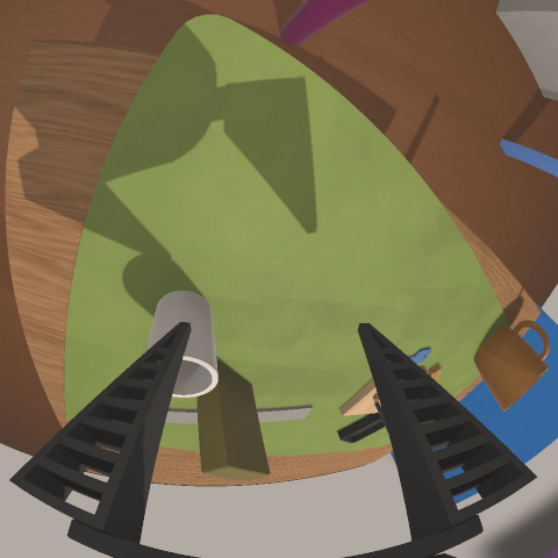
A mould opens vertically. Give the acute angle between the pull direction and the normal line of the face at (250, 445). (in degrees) Approx. 90°
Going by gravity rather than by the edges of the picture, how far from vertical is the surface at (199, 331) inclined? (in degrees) Approx. 1°
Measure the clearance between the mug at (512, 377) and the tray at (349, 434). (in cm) Approx. 16.6 cm
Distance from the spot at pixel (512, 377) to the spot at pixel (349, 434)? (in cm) Approx. 24.8 cm
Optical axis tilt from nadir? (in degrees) Approx. 38°
